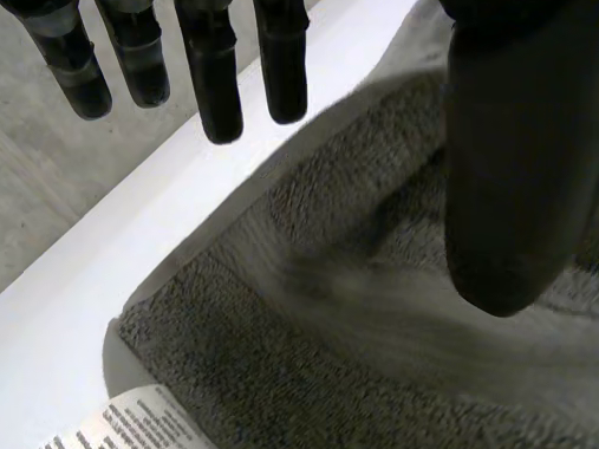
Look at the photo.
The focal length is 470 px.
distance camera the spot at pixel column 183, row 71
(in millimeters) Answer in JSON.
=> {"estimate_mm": 656}
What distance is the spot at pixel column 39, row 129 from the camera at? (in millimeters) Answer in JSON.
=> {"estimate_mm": 526}
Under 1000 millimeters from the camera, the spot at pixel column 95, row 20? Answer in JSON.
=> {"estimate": true}
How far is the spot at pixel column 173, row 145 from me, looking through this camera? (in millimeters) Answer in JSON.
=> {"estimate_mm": 591}
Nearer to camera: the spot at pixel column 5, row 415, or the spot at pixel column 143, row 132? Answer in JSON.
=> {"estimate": "spot at pixel column 5, row 415"}
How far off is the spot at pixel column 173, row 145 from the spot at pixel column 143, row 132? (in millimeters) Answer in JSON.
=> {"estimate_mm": 55}
